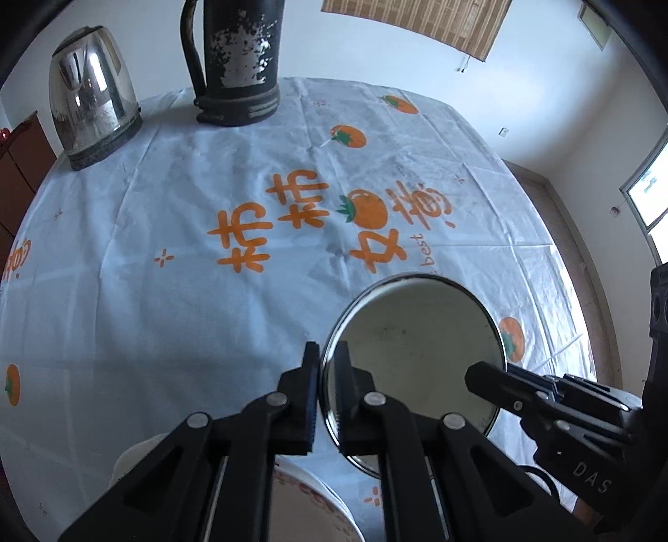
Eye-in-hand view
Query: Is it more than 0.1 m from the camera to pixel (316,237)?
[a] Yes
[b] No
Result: a
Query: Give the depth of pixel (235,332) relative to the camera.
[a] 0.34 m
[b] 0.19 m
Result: b
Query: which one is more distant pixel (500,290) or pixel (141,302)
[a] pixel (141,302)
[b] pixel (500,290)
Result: b
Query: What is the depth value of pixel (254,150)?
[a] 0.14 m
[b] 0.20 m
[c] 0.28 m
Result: c
